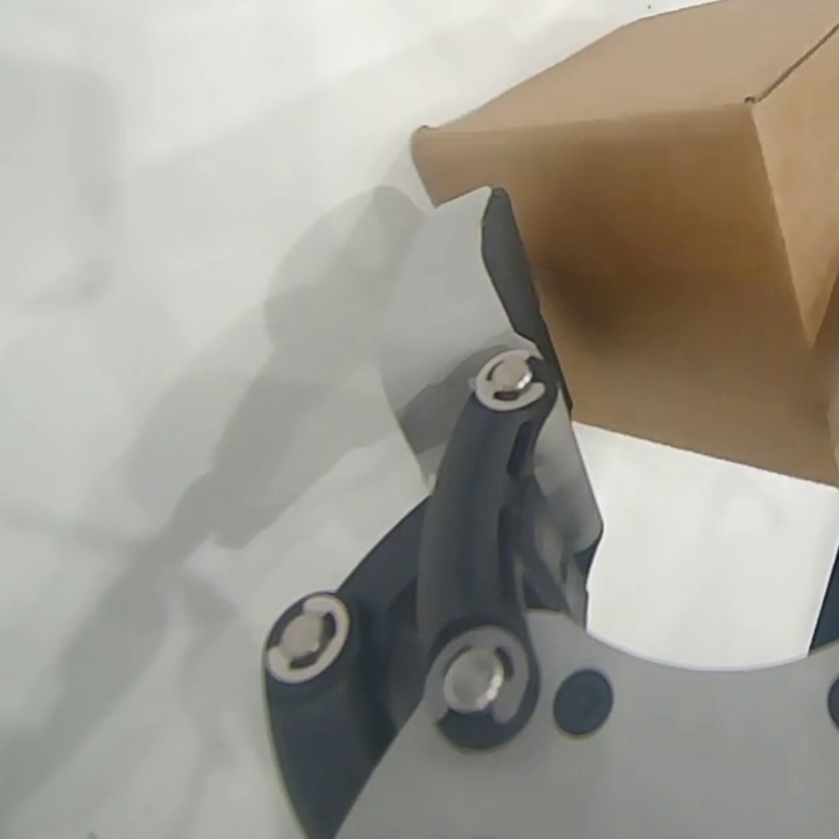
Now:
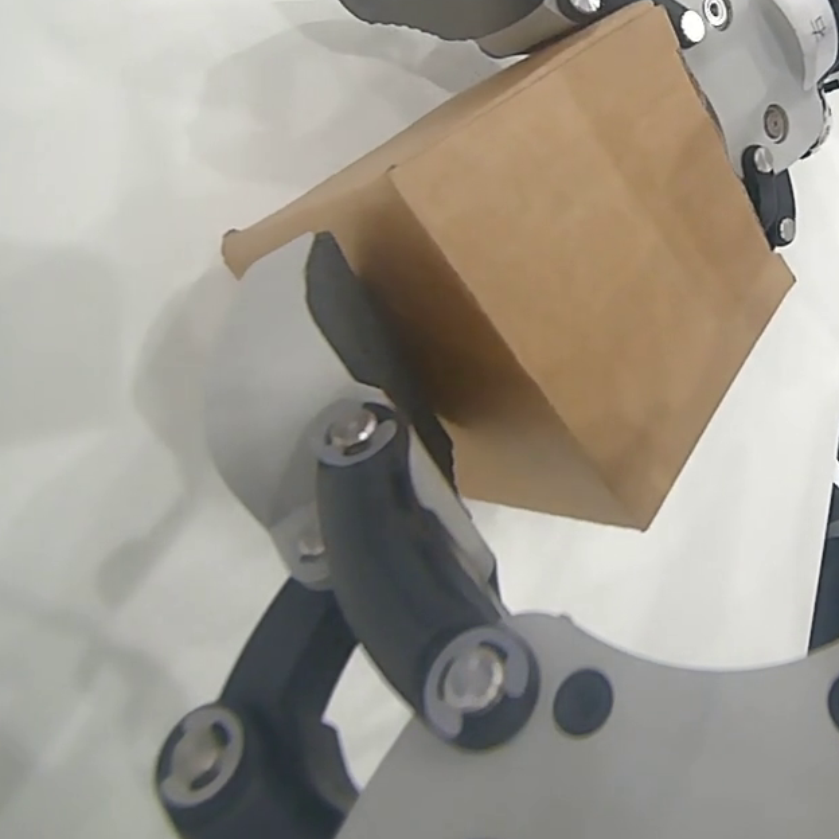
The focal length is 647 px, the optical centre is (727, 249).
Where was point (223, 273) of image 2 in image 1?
[409, 172]
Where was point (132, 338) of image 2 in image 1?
[316, 220]
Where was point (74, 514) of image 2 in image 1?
[230, 402]
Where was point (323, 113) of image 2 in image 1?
[518, 20]
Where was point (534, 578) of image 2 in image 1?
[617, 533]
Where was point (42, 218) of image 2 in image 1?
[248, 71]
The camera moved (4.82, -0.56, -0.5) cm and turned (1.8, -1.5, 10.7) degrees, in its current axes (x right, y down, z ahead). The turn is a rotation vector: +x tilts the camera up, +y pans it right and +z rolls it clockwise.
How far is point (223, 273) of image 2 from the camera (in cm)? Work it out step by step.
Match in image 1: (409, 172)
Lens distortion: too large to triangulate
Depth by eye ≈ 14.0 cm
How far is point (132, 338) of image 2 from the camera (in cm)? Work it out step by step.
Match in image 1: (316, 220)
Lens distortion: too large to triangulate
Depth by eye ≈ 12.5 cm
